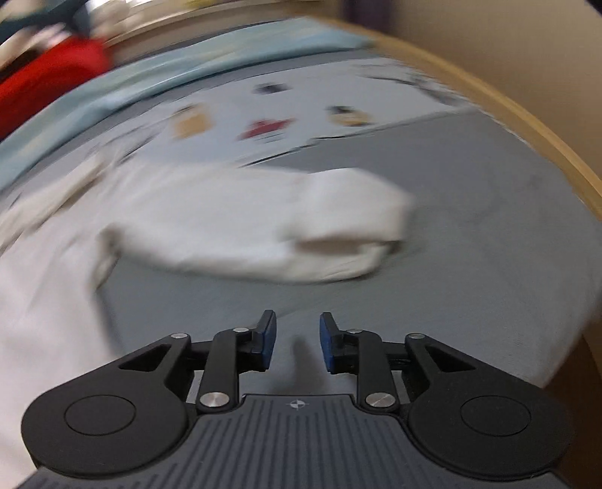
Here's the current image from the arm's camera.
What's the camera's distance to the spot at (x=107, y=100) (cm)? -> 49.7 cm.
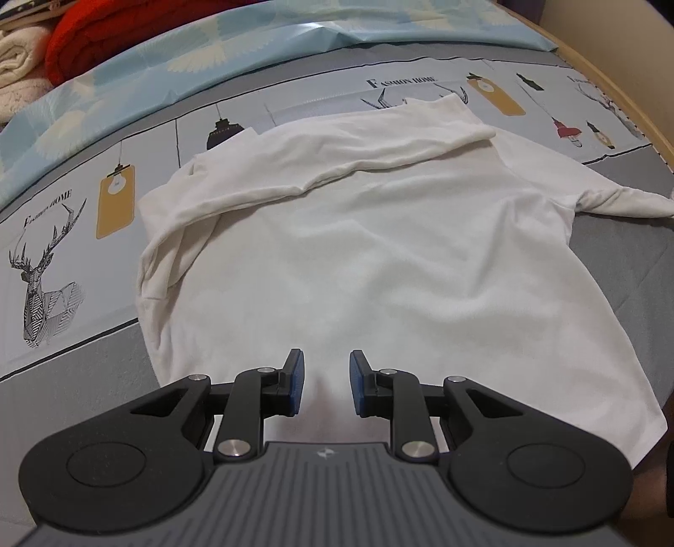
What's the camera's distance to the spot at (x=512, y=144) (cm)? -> 37.2 cm.
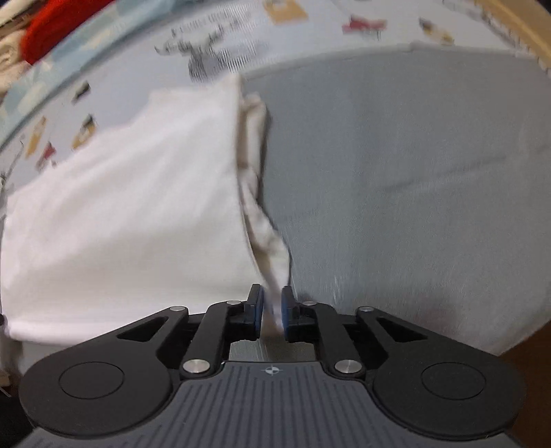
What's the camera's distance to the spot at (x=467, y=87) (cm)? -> 23.1 cm.
